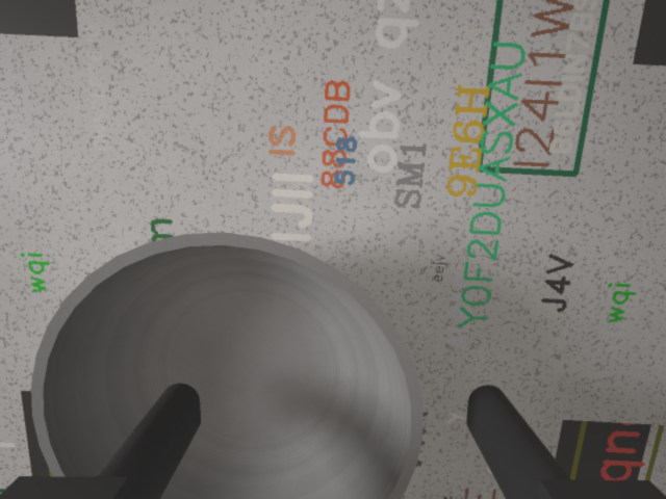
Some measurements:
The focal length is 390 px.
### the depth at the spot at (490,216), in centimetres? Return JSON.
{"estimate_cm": 11.8}

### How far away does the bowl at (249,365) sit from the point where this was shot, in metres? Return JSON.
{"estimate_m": 0.125}

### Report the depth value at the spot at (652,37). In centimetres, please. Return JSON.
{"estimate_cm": 10.7}

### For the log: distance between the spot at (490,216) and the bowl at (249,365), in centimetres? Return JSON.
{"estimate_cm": 8.8}

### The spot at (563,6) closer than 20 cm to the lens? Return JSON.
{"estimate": true}

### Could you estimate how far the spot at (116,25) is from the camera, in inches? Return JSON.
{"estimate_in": 4.3}

